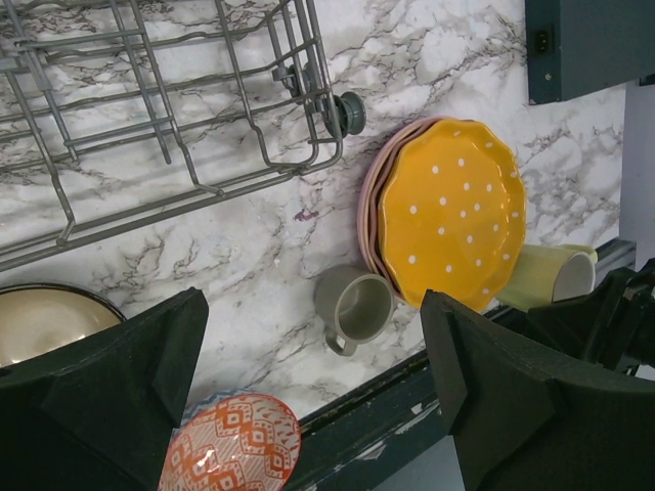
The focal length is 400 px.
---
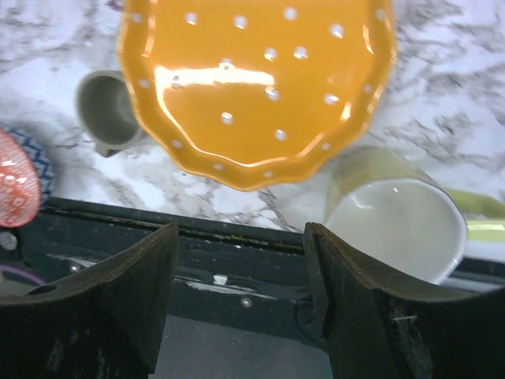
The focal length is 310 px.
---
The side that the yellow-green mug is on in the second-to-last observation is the right.
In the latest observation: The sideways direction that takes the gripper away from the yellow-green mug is left.
